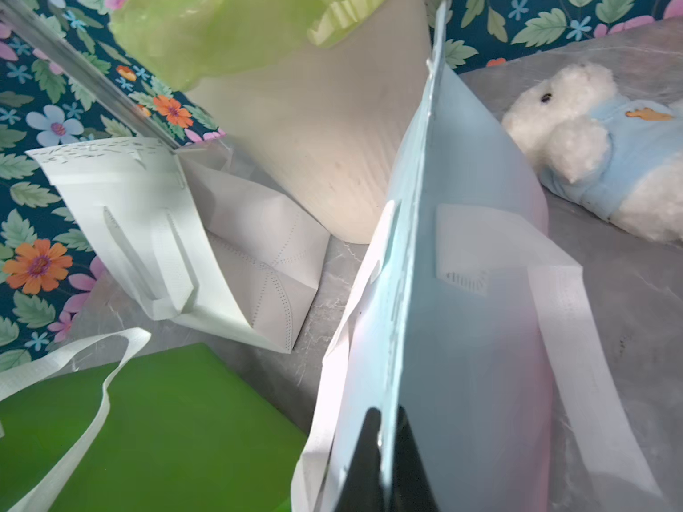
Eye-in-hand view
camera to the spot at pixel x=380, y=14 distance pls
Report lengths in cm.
It's 20.7 cm away.
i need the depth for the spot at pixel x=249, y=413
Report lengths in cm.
It's about 30.9 cm away.
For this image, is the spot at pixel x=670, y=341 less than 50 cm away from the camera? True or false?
True.
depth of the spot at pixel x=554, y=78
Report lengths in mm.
It's about 287 mm away.
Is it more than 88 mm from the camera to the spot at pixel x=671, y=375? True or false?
True.
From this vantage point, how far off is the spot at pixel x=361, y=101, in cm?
About 24.3 cm.
